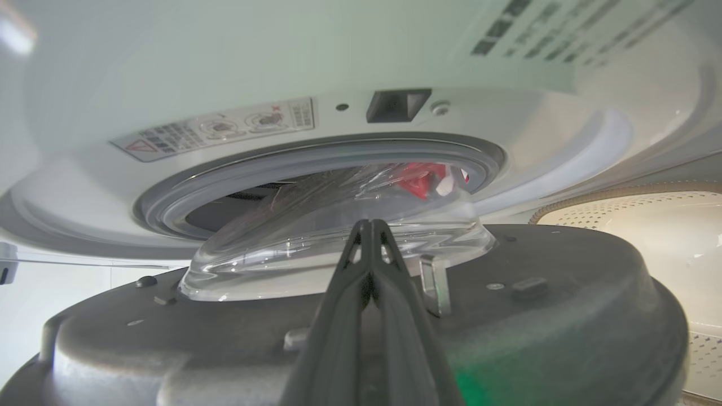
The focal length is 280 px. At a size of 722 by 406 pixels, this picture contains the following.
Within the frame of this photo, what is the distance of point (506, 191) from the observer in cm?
31.2

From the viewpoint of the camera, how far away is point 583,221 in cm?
38.3

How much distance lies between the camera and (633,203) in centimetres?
31.5

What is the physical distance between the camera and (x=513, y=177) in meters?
0.26

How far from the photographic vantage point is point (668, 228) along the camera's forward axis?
361 millimetres

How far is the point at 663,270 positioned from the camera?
371mm

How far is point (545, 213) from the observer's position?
1.269 ft

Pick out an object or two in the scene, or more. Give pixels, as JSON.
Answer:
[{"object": "door", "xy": [564, 316]}]

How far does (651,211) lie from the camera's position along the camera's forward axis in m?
0.35
